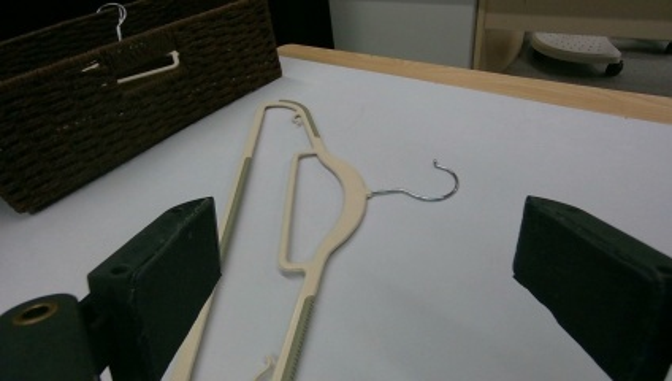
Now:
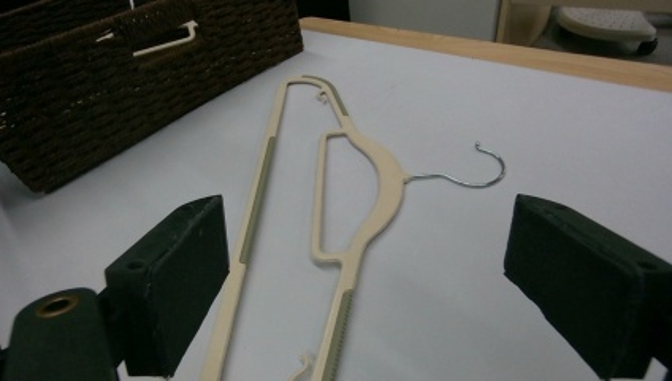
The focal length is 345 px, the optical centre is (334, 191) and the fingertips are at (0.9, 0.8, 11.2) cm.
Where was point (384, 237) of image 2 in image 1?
[346, 247]
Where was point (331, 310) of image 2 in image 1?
[293, 315]
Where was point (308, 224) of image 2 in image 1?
[277, 237]
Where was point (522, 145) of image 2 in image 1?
[476, 162]
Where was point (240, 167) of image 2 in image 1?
[217, 186]
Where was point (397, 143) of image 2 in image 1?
[362, 162]
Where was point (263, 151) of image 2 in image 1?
[239, 171]
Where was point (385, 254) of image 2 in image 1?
[347, 263]
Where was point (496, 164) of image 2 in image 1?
[451, 179]
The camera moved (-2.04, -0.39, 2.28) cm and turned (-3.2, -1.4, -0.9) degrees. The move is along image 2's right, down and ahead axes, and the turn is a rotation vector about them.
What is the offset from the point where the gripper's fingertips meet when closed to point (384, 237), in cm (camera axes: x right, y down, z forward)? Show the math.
Same point in image 1: (346, 247)
Lens distortion: small
With the camera's turn undone = (346, 247) rotated by (3.2, 1.4, 0.9) degrees = (354, 228)
Disparity in x = 354 − 384 = -30 px
Pixels from centre = 354 − 334 = 20 px
Depth = (focal length × move right − pixels from centre × move ahead) ÷ disparity = (345 × (-2.04) − 20 × 2.28) ÷ (-30) = (-703.8 − 45.6) ÷ (-30) = -749.4 ÷ (-30) = 25.0 cm
Right of the camera = (x − centre x) × depth ÷ focal length = (384 − 334) × 25.0 ÷ 345 = 3.6 cm
Down from the camera = (y − centre y) × depth ÷ focal length = (237 − 191) × 25.0 ÷ 345 = 3.3 cm
Offset = (right, down, depth) − fingertips = (3.6, 3.3, 25.0) − (0.9, 0.8, 11.2) = (2.7, 2.5, 13.8) cm
Would the fingertips close on that exact spot? no
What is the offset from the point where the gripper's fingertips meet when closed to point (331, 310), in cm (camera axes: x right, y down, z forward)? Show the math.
Same point in image 1: (293, 315)
Lens distortion: small
With the camera's turn undone = (293, 315) rotated by (3.2, 1.4, 0.9) degrees = (300, 293)
Disparity in x = 300 − 331 = -31 px
Pixels from centre = 300 − 334 = -34 px
Depth = (focal length × move right − pixels from centre × move ahead) ÷ disparity = (345 × (-2.04) − (-34) × 2.28) ÷ (-31) = (-703.8 − (-77.52)) ÷ (-31) = -626.28 ÷ (-31) = 20.2 cm
Right of the camera = (x − centre x) × depth ÷ focal length = (331 − 334) × 20.2 ÷ 345 = -0.2 cm
Down from the camera = (y − centre y) × depth ÷ focal length = (310 − 191) × 20.2 ÷ 345 = 7.0 cm
Offset = (right, down, depth) − fingertips = (-0.2, 7.0, 20.2) − (0.9, 0.8, 11.2) = (-1.1, 6.2, 9.0) cm
Would the fingertips close on that exact spot? no
